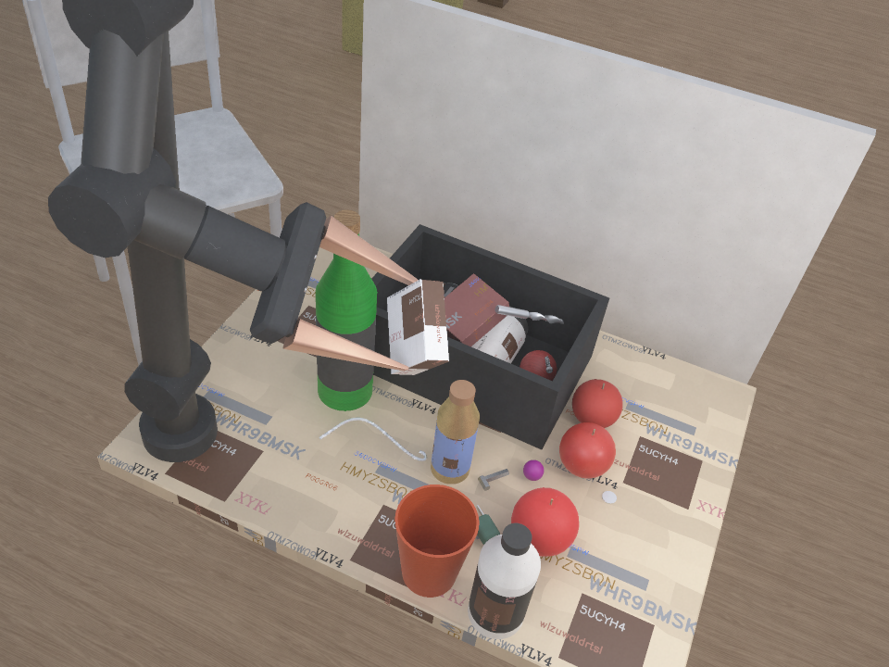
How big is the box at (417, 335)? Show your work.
Physical size ≈ 8.7 cm
Edges: (415, 282), (420, 372)
Size in pixels = √((420 - 415)² + (372 - 282)²) = 90 px
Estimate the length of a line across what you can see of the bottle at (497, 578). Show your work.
Physical size ≈ 6.1 cm
Edges: (476, 573), (533, 588)
Size in pixels = √((533 - 476)² + (588 - 573)²) = 59 px
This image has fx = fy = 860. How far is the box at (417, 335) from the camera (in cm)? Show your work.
Distance = focal length × physical size / size in pixels = 860 × 8.7 / 90 = 83.1 cm
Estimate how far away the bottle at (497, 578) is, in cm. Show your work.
Distance = focal length × physical size / size in pixels = 860 × 6.1 / 59 = 88.9 cm
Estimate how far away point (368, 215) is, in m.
1.62
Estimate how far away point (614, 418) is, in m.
1.16
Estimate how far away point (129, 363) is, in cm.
224.4
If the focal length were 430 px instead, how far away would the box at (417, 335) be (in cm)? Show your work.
Distance = focal length × physical size / size in pixels = 430 × 8.7 / 90 = 41.6 cm
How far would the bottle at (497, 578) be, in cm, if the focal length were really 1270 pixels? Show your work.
Distance = focal length × physical size / size in pixels = 1270 × 6.1 / 59 = 131.3 cm
